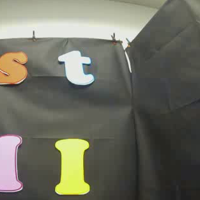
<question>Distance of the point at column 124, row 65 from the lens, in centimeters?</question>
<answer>127.8cm, roughly.</answer>
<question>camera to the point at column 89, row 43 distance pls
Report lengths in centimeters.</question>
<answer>134.7cm, roughly.</answer>
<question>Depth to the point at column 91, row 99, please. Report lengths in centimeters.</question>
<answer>Looks like 112.7cm.</answer>
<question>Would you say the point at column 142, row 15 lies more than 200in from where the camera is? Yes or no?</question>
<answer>no</answer>
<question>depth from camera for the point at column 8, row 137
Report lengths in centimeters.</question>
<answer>Estimated at 91.9cm.</answer>
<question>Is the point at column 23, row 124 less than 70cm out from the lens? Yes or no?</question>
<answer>no</answer>
